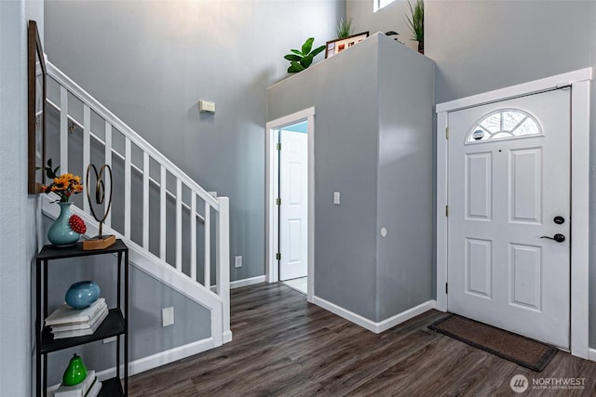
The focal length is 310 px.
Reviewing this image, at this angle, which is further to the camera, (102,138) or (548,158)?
(102,138)

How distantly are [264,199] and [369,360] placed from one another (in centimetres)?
224

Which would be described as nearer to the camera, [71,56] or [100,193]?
[100,193]

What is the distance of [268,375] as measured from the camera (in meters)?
2.01

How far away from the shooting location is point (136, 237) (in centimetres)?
297

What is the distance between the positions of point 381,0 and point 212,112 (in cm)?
265

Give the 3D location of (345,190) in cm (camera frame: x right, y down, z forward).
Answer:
(45, -8, 288)

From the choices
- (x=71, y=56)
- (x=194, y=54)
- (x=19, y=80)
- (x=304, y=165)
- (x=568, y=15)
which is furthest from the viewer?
(x=304, y=165)

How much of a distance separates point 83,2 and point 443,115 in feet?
11.3

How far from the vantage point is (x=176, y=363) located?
6.99 ft

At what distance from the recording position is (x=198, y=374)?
2.01 m

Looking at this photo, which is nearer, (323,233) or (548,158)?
(548,158)

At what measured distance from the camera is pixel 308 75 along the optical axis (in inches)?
129

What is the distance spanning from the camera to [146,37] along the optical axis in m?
3.02

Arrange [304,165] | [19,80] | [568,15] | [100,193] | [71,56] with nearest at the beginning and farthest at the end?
[19,80] → [100,193] → [568,15] → [71,56] → [304,165]

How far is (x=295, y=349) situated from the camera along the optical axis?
2324 mm

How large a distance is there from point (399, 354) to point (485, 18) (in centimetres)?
290

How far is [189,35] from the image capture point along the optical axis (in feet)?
10.7

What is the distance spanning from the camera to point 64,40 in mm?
2613

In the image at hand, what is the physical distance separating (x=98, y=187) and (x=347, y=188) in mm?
1968

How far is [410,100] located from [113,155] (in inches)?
109

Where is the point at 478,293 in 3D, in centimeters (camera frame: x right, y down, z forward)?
(163, 86, 277)

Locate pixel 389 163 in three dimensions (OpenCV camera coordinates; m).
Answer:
(0.80, -0.31, 2.67)
